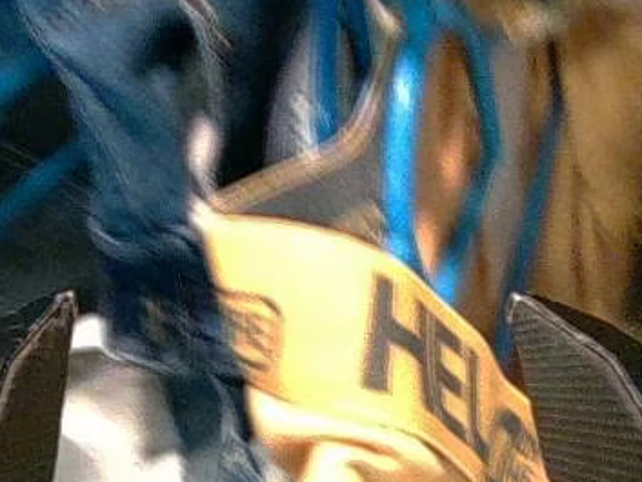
Q: Please tell me the depth of the surface at x=46, y=424 as seen from the camera. Round it. Say it as you would aloud.
A: Nine centimetres
Q: What's nearer the camera in this picture, the surface at x=26, y=166 or the surface at x=13, y=324?
A: The surface at x=13, y=324
Q: Camera distance of the surface at x=319, y=257? Round it. Say it as you would aloud.
A: Fourteen centimetres
Q: How far is the surface at x=384, y=215 from where the picture was taken? Round it. Say it as you would aloud.
A: Fifteen centimetres
Q: Quick one: depth of the surface at x=397, y=419? Round it. Say it as you would aloud.
A: Fourteen centimetres
